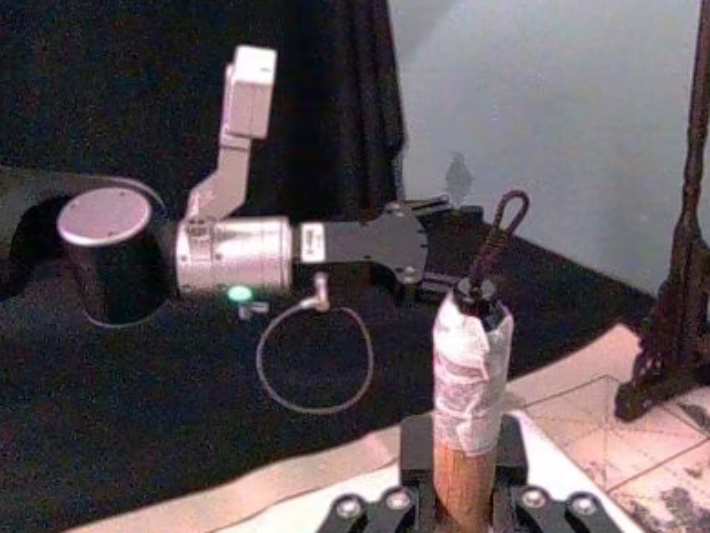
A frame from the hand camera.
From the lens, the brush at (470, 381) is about 5 inches away.
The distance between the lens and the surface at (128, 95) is 38 inches.
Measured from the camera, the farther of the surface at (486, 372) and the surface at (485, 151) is the surface at (485, 151).
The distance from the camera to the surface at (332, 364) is 25 inches.
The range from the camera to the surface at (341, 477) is 19 inches.
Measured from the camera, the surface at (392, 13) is 41 inches away.
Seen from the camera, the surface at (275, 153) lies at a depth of 43 inches.
